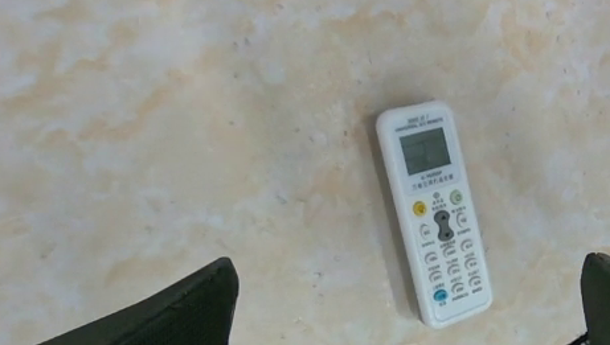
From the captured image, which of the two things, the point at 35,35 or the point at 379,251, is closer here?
the point at 35,35

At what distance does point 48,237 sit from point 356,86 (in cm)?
17.7

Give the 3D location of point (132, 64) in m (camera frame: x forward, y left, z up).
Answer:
(0.309, 0.084, 0.054)

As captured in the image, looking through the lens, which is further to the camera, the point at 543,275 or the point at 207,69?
the point at 543,275

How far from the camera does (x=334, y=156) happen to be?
335 millimetres

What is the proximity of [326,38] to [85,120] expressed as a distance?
0.133 m

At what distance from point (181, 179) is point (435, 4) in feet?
0.614

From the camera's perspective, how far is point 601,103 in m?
0.390

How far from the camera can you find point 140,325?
10.1cm

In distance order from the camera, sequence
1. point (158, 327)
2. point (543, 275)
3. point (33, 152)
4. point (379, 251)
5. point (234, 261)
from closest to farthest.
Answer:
point (158, 327), point (33, 152), point (234, 261), point (379, 251), point (543, 275)

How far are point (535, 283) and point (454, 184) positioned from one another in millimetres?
105

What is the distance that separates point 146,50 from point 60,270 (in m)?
0.115

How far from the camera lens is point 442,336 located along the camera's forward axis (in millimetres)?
349

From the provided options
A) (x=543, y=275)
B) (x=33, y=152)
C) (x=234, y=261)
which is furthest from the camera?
(x=543, y=275)

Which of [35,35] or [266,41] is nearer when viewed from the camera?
[35,35]

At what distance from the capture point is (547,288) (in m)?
0.372

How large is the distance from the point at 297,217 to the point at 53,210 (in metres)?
0.118

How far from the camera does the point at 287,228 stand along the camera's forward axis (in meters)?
0.326

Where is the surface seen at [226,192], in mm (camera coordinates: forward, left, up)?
(318, 40, -11)

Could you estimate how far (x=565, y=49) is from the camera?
383mm

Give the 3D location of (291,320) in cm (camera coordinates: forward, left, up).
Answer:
(32.5, 0.6, -8.3)

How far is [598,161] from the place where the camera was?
0.388 meters

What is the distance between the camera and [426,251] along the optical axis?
32.5cm
